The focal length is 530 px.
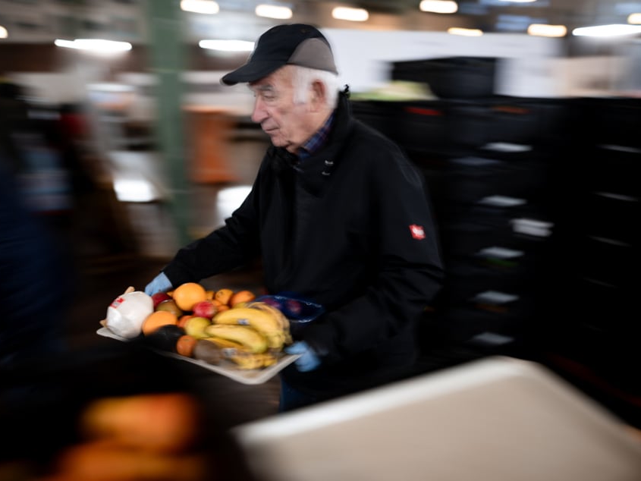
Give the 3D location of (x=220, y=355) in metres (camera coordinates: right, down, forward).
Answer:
(-0.21, 0.25, 1.12)

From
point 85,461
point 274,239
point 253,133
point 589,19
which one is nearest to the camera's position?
point 85,461

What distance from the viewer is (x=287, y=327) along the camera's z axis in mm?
1210

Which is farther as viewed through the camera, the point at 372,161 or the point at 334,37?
the point at 334,37

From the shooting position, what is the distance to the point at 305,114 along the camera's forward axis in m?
1.36

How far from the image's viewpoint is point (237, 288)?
433 centimetres

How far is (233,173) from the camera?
8301 mm

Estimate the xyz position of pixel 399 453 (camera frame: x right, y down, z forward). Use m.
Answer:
(0.11, 0.30, 0.75)

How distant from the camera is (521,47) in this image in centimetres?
350

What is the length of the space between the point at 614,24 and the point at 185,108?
6169 millimetres

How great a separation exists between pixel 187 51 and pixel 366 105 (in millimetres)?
1824

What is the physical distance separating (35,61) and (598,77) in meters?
8.18

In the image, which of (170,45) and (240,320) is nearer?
(240,320)

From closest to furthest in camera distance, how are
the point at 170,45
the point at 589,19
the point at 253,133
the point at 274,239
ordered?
the point at 274,239 → the point at 170,45 → the point at 589,19 → the point at 253,133

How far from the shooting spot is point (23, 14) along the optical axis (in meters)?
7.23

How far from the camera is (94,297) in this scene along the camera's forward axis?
4.08m

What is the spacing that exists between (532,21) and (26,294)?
624 centimetres

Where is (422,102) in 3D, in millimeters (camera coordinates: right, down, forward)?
(532, -725, 2762)

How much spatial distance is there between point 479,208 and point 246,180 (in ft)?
17.6

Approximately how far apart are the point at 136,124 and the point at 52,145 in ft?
19.8

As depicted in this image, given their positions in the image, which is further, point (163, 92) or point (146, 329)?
point (163, 92)

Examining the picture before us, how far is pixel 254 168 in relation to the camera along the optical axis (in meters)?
8.32

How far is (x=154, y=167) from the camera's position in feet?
15.1
